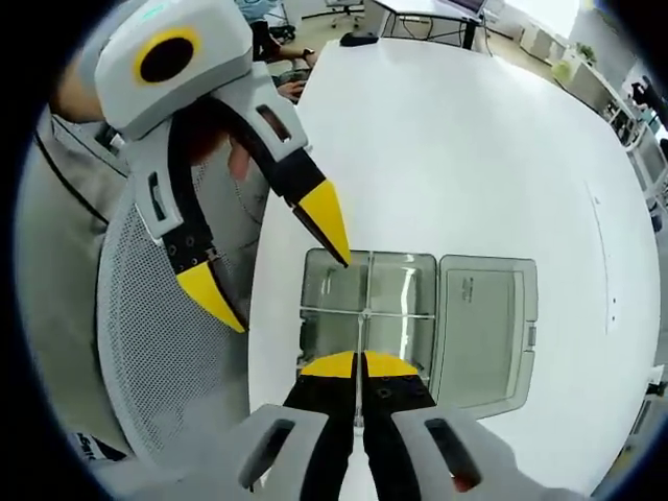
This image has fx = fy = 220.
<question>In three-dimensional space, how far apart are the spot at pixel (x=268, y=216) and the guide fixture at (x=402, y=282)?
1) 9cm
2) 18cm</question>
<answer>2)</answer>
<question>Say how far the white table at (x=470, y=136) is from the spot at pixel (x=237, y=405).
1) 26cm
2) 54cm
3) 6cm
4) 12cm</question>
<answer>2)</answer>
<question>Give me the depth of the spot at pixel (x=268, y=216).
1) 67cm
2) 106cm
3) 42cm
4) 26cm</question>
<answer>4)</answer>
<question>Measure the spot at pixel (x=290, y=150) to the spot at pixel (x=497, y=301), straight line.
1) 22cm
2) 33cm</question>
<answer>1)</answer>
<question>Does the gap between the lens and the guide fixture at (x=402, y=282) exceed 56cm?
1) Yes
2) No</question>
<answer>2)</answer>
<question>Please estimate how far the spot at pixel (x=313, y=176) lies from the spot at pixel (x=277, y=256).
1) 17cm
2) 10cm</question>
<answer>1)</answer>
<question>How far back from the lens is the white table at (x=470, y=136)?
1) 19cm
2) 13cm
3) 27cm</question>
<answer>3)</answer>
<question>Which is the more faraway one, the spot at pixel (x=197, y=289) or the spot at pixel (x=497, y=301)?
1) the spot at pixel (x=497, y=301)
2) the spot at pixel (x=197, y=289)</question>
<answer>1)</answer>
